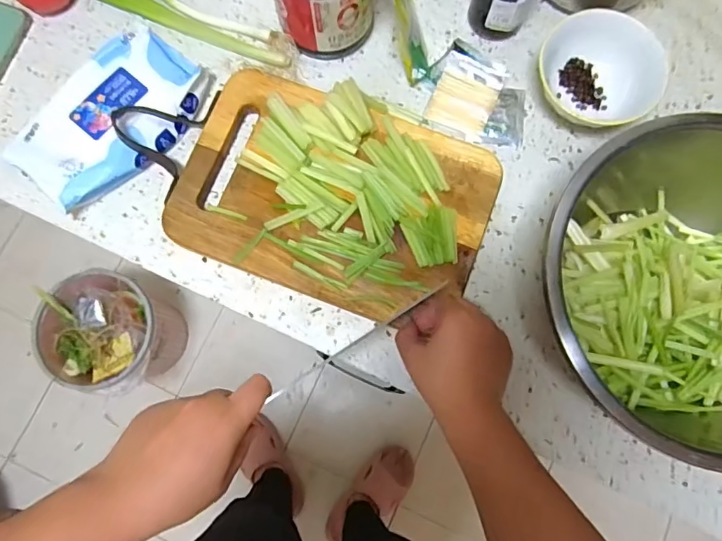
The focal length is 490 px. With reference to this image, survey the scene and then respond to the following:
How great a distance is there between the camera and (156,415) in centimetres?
33.6

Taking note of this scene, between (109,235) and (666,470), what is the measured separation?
0.589m

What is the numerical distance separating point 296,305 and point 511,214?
239 millimetres

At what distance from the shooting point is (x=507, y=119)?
1.724 ft

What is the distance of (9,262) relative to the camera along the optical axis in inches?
49.90

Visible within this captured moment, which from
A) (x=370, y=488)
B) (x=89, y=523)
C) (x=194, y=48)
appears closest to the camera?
(x=89, y=523)

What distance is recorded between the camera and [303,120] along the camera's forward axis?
1.631 feet

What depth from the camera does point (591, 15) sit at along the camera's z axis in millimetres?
485

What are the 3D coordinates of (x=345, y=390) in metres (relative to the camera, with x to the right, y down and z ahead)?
(-0.039, 0.304, 1.246)

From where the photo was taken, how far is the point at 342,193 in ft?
1.580

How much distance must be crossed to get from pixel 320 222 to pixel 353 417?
2.826 ft

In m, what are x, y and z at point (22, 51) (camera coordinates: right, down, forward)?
(-0.372, -0.242, 0.548)

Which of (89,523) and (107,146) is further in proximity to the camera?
(107,146)

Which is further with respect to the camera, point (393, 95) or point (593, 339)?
point (393, 95)

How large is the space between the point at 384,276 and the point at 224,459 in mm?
218

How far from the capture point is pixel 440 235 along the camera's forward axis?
1.546 ft

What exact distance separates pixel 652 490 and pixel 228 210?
48.2 cm

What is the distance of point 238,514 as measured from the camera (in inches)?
40.76

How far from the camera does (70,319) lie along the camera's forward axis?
1028mm

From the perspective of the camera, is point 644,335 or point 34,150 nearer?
point 644,335

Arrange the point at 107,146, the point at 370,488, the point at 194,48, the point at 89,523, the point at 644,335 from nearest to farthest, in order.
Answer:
1. the point at 89,523
2. the point at 644,335
3. the point at 107,146
4. the point at 194,48
5. the point at 370,488

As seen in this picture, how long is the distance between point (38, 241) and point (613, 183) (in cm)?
131.3

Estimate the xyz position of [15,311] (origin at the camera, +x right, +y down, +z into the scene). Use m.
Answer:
(-0.858, 0.102, 1.238)
